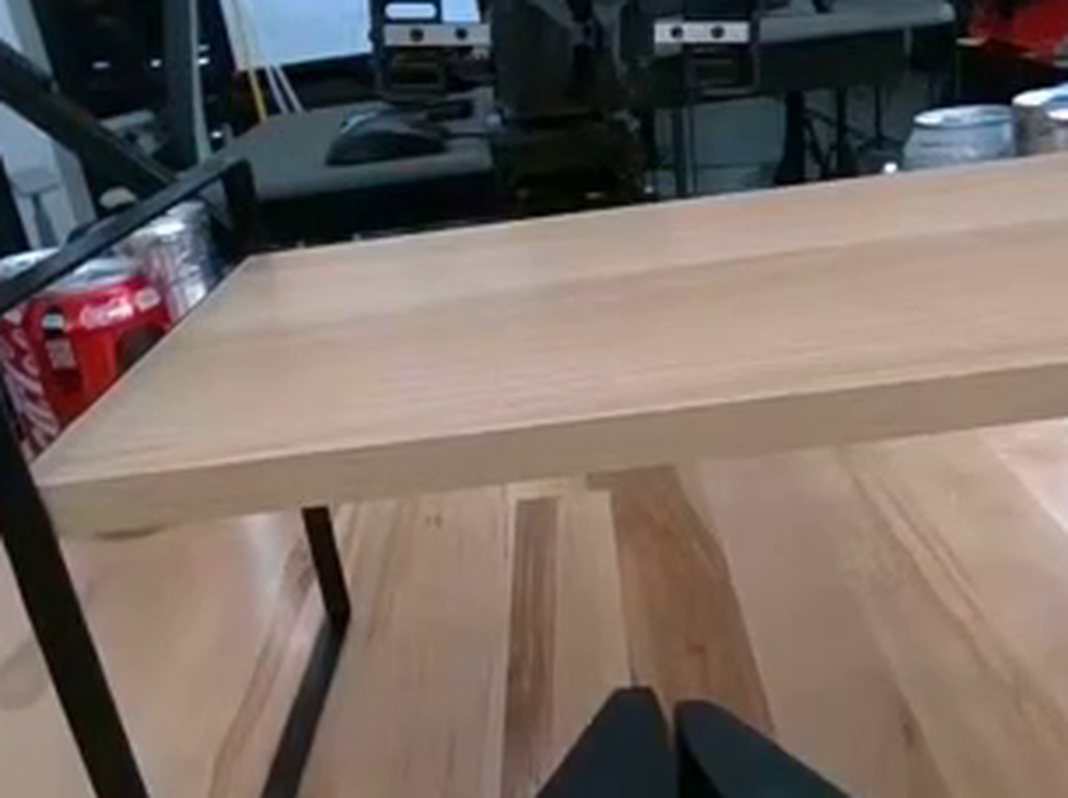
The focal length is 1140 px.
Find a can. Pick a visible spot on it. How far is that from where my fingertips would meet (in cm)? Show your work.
Where the fingertips would meet: pixel (696, 733), depth: about 10.9 cm
Can: pixel (964, 134), depth: about 60.6 cm
Ahead = object depth - fingertip depth = 60.6 - 10.9 = 49.7 cm
Right of the fingertips: about 19.2 cm
Down from the fingertips: about -23.6 cm
Straight-line distance = sqrt(ahead^2 + right^2 + down^2) = sqrt(49.7^2 + 19.2^2 + (-23.6)^2) = 58.3 cm
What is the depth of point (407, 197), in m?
1.10
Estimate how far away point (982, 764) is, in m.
0.34
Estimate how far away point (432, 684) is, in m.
0.42
